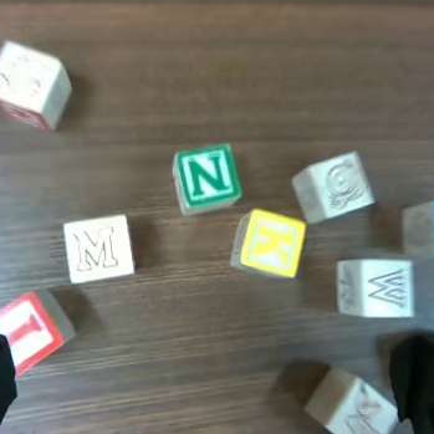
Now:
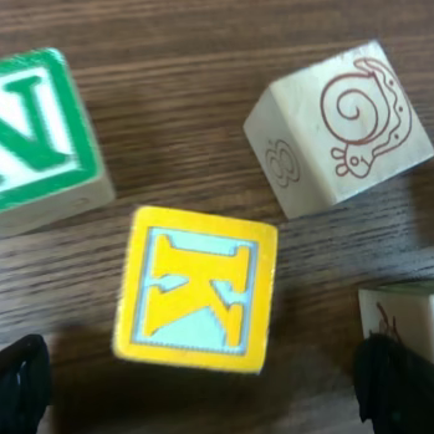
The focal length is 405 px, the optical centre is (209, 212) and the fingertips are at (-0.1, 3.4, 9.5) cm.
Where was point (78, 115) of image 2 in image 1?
[233, 171]
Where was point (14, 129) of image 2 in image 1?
[210, 174]
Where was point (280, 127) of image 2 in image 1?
[309, 184]
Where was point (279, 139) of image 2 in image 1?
[307, 188]
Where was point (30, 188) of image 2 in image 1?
[214, 197]
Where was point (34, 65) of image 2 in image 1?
[219, 150]
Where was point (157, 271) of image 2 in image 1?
[258, 234]
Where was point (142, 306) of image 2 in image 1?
[252, 246]
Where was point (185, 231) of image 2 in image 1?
[270, 221]
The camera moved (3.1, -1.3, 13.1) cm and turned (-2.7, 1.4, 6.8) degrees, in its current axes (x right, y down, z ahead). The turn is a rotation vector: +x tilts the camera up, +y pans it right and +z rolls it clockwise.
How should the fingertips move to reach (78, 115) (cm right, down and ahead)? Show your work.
Same point in image 1: (233, 171)
Lens distortion: small
Without the rotation = (233, 171) rotated by (2.7, -1.4, -6.8) degrees = (217, 150)
Disparity in x = 217 - 78 = 139 px
Pixels from centre = 217 - 209 = 8 px
Depth = (focal length × move right - pixels from centre × move ahead) / disparity = (405 × 3.1 - 8 × 13.1) / 139 = (1255.5 - 104.8) / 139 = 1150.7 / 139 = 8.3 cm
Right of the camera = (x - centre x) × depth / focal length = (78 - 209) × 8.3 / 405 = -2.7 cm
Down from the camera = (y - centre y) × depth / focal length = (115 - 212) × 8.3 / 405 = -2.0 cm
From the fingertips = (right, down, depth) - fingertips = (-2.7, -2.0, 8.3) - (-0.1, 3.4, 9.5) = (-2.6, -5.4, -1.2) cm
Between the fingers? no
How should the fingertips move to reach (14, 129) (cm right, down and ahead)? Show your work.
Same point in image 1: (210, 174)
Lens distortion: small
Without the rotation = (210, 174) rotated by (2.7, -1.4, -6.8) degrees = (194, 155)
Disparity in x = 194 - 14 = 180 px
Pixels from centre = 194 - 209 = -15 px
Depth = (focal length × move right - pixels from centre × move ahead) / disparity = (405 × 3.1 - (-15) × 13.1) / 180 = (1255.5 - (-196.5)) / 180 = 1452 / 180 = 8.1 cm
Right of the camera = (x - centre x) × depth / focal length = (14 - 209) × 8.1 / 405 = -3.9 cm
Down from the camera = (y - centre y) × depth / focal length = (129 - 212) × 8.1 / 405 = -1.7 cm
From the fingertips = (right, down, depth) - fingertips = (-3.9, -1.7, 8.1) - (-0.1, 3.4, 9.5) = (-3.8, -5.1, -1.4) cm
Between the fingers? no
